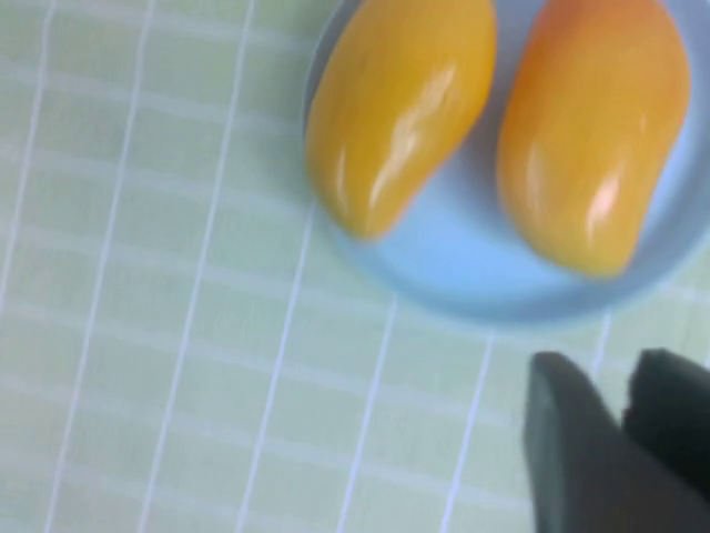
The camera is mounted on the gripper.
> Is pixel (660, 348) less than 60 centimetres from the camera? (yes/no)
yes
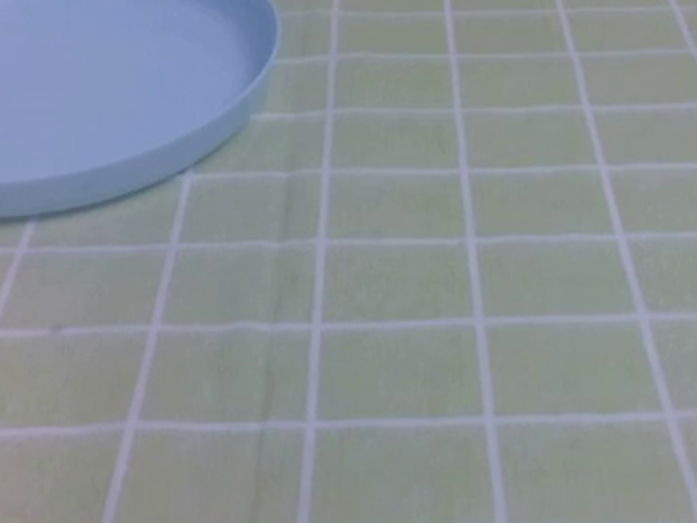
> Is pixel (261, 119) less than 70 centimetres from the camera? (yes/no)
yes
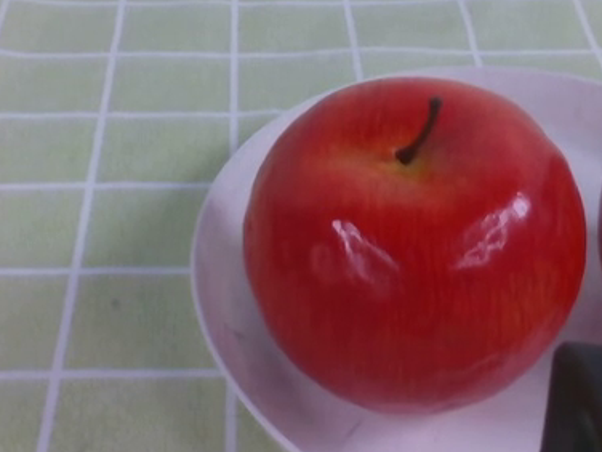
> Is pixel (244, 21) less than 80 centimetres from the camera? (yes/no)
yes
